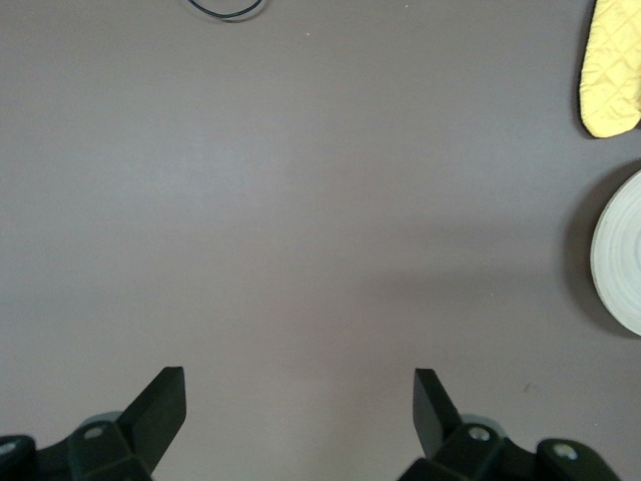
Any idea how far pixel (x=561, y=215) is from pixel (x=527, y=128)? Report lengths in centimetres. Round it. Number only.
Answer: 15
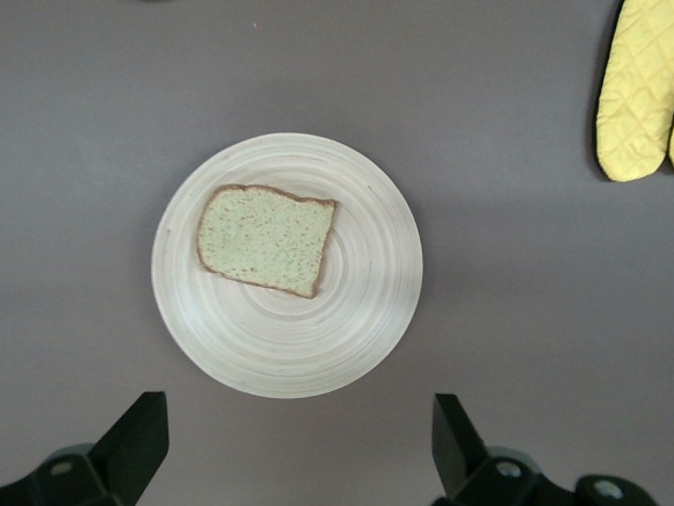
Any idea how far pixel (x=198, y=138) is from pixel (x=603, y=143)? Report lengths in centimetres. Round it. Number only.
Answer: 48
